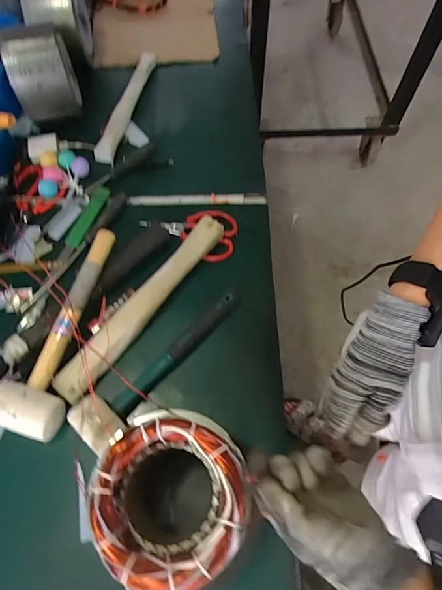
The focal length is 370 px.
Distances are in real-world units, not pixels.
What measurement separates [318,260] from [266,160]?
1.644 feet

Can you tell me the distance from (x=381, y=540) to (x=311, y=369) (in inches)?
38.44

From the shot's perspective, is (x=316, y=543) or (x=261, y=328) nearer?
(x=316, y=543)

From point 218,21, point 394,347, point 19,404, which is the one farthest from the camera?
point 218,21

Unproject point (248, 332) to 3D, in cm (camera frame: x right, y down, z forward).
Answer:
(4.1, 5.6, 55.6)

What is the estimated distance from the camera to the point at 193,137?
0.721m

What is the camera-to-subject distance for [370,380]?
13.09 inches

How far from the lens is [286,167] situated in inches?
63.77

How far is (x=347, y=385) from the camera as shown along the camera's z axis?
1.123 ft

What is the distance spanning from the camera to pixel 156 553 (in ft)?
1.063

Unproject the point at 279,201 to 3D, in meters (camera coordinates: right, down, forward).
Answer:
(0.251, -0.395, 1.588)

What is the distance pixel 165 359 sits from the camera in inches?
20.46

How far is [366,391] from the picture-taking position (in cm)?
33.5

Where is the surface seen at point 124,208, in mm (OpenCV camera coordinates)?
(-165, -147, 635)

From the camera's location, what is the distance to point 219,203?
65.2cm

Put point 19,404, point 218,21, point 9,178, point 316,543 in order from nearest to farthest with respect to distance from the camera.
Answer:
point 316,543 < point 19,404 < point 9,178 < point 218,21

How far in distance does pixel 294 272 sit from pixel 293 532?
1.186 m

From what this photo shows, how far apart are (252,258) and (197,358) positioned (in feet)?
0.621

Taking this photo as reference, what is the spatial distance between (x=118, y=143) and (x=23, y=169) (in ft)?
0.583

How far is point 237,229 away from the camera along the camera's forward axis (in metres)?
0.620

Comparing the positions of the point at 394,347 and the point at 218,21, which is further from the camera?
the point at 218,21

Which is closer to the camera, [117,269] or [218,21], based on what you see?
[117,269]

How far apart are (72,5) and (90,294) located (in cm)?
54.7
